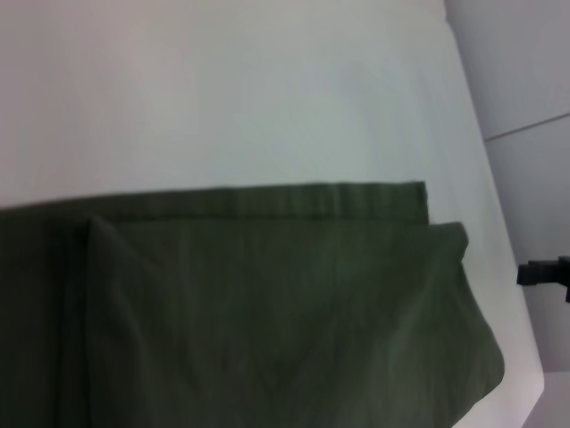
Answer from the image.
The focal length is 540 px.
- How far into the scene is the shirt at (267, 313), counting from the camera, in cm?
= 32.5
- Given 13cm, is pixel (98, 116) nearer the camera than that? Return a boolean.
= False
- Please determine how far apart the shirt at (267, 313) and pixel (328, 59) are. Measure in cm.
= 26.4
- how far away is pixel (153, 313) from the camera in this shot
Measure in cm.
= 24.4
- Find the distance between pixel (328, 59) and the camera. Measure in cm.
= 49.2
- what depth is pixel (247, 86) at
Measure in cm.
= 37.7
